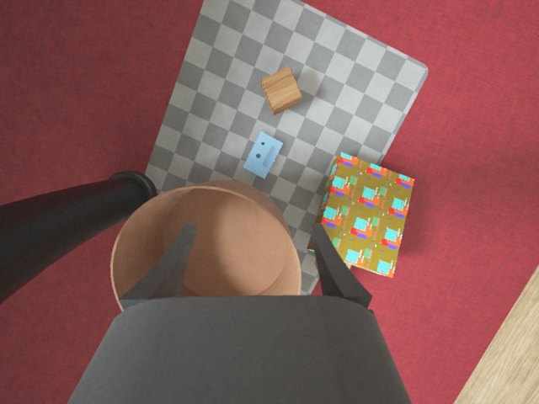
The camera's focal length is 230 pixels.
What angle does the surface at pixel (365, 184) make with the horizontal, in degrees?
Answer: 21°.
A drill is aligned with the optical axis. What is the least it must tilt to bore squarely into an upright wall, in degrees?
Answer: 79°.
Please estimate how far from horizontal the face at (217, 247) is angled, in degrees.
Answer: 0°.
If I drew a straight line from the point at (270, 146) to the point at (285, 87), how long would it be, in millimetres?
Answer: 98 mm.
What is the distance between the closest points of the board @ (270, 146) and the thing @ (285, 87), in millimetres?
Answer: 34 mm.
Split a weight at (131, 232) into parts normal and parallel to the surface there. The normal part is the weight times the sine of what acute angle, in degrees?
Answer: 1°.
